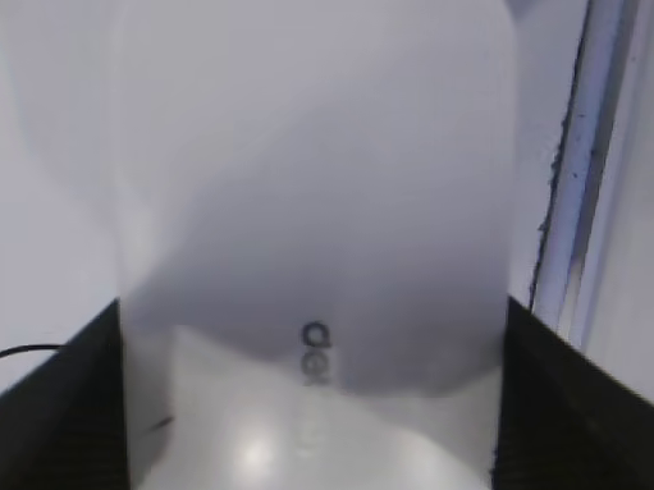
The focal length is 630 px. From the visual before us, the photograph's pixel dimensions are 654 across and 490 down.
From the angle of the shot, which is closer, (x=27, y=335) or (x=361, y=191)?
(x=361, y=191)

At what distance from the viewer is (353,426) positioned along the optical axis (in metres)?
0.103

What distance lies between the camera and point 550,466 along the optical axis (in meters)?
0.087

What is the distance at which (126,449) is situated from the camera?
10.0 cm

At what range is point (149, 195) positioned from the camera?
9.1cm

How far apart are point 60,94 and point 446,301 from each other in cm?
13.4

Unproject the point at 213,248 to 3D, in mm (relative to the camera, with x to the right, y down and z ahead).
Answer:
(-17, 1, 93)

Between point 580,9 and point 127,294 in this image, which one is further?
point 580,9

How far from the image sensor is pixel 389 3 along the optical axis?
3.38 inches

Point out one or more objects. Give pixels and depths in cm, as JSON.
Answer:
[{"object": "eraser", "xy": [315, 146], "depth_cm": 9.0}]

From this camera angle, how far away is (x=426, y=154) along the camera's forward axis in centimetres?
9.1

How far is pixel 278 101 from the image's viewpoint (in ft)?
0.290

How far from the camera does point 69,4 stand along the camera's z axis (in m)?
0.170

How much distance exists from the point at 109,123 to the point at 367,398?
0.398ft

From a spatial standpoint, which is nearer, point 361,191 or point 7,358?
point 361,191

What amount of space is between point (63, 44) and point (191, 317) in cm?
11.6

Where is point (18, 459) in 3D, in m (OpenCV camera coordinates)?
(-0.033, 0.023, 0.070)

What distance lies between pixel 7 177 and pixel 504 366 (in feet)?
0.500
